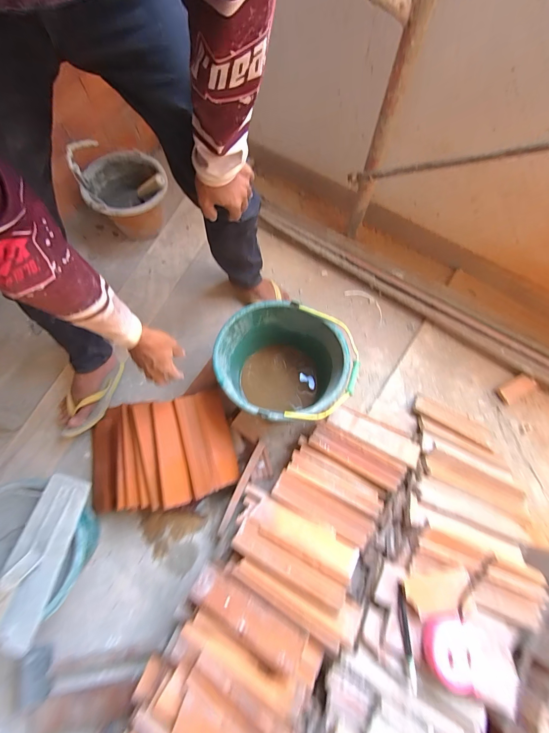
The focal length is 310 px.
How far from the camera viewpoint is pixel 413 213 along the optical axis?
956 millimetres

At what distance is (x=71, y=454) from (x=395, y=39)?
4.126 ft

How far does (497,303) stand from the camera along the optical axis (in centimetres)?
98.2

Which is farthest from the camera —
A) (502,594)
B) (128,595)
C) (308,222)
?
(308,222)

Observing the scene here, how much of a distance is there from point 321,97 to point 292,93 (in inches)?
3.67

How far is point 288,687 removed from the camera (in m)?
0.521

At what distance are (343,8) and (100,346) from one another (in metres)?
0.999

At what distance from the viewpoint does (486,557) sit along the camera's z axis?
1.825ft

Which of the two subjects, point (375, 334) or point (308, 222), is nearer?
point (375, 334)

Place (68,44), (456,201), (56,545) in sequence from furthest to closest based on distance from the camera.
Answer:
(456,201), (56,545), (68,44)

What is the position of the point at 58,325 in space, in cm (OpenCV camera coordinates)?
(-49.2, -9.4, 71.2)

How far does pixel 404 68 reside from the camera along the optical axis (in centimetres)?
62.9

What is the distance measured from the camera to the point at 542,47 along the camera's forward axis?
565 mm

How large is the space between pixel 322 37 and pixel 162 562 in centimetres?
135.6

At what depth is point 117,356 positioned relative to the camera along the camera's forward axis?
0.908m

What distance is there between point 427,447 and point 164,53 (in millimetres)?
913

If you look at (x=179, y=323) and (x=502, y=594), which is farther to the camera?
(x=179, y=323)

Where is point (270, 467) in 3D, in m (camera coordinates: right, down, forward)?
(-0.010, 0.269, 0.829)

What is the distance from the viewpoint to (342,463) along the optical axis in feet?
2.532

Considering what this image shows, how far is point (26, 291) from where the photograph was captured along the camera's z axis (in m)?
0.366

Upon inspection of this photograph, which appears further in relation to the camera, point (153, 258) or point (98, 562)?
point (153, 258)

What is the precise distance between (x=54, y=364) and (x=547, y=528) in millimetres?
1430

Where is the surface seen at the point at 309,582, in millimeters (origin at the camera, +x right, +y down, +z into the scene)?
(65, 402, 582)
